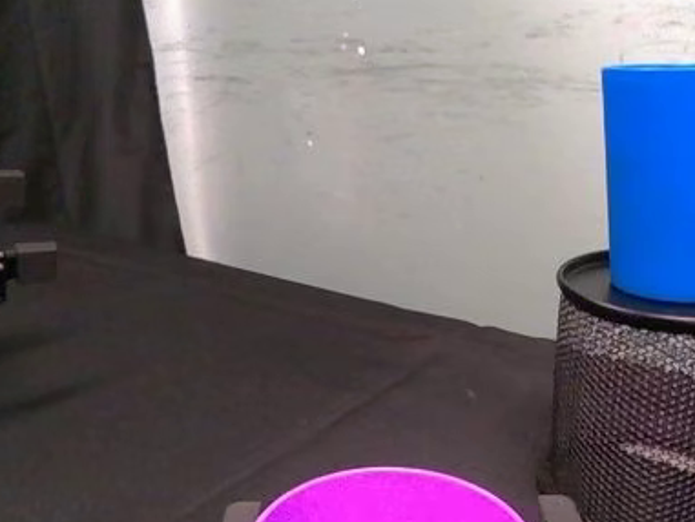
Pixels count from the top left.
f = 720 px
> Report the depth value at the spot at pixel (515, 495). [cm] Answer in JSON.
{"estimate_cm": 30.5}
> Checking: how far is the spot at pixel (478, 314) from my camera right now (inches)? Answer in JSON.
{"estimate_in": 33.3}
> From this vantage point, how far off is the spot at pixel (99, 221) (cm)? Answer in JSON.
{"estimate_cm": 99.1}
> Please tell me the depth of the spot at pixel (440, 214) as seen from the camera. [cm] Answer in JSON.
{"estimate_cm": 84.3}
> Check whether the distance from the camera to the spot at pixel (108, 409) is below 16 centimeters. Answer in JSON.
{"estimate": false}
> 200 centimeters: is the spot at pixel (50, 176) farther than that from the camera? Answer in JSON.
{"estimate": false}
